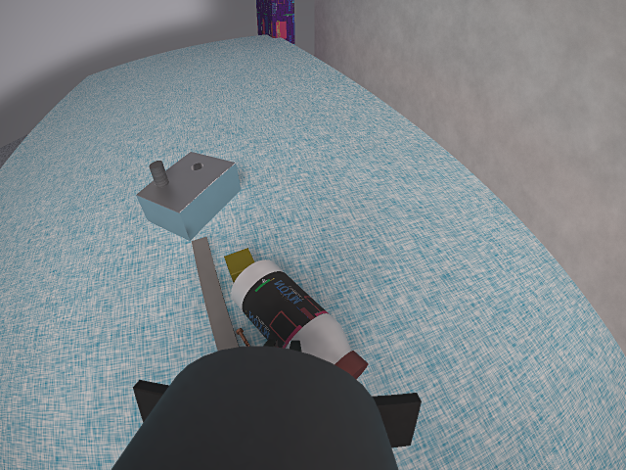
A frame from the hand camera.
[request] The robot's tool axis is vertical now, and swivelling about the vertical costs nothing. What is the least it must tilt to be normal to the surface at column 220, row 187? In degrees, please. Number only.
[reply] 90
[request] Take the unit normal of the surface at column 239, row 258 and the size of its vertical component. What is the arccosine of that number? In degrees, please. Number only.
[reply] 0
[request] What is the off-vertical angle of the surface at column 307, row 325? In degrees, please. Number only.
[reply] 87
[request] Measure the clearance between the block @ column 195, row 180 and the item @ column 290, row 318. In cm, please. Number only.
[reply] 10.2
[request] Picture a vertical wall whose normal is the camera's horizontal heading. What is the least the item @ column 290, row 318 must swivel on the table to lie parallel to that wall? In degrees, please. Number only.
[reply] 47
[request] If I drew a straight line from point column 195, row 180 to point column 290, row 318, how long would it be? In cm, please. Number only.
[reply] 19.3
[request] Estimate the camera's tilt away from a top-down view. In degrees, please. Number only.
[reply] 44
